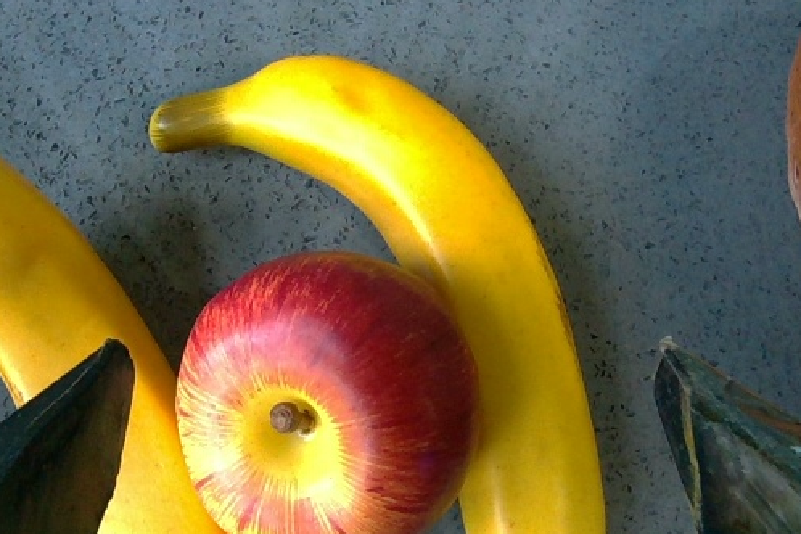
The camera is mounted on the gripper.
Q: How far past the fingertips, in the pointing direction, is the banana at x=28, y=285?
A. 0.036 m
B. 0.014 m
C. 0.023 m
D. 0.057 m
A: D
Q: How far forward until the jaws are level with the apple at x=327, y=404? [m]
A: 0.018 m
Q: Find the gripper displacement, left-right and up-down in the camera view, that aligns it with the apple at x=327, y=404.
A. 0.009 m to the left, 0.027 m up
B. 0.009 m to the left, 0.027 m down
A: B
Q: Could you work out how far sideways the hand must move to line up with the banana at x=28, y=285?
A. 0.085 m to the right
B. 0.085 m to the left
A: B
